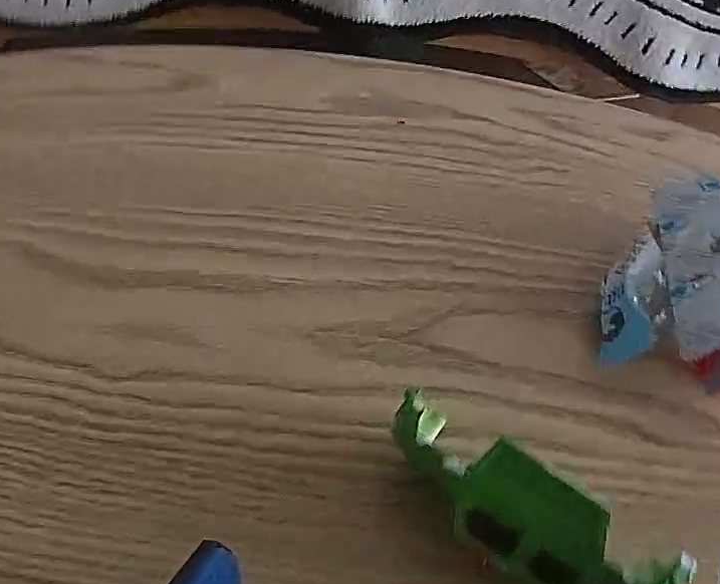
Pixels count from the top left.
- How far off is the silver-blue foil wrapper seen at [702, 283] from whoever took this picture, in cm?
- About 18.0 cm.
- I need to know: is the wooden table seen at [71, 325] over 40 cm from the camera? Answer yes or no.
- No.
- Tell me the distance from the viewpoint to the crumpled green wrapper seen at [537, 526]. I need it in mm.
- About 118 mm.
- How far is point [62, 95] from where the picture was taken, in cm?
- About 29.4 cm.
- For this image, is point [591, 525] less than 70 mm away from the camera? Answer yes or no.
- No.
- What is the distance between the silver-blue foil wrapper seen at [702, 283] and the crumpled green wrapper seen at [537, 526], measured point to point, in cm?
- About 11.1 cm.
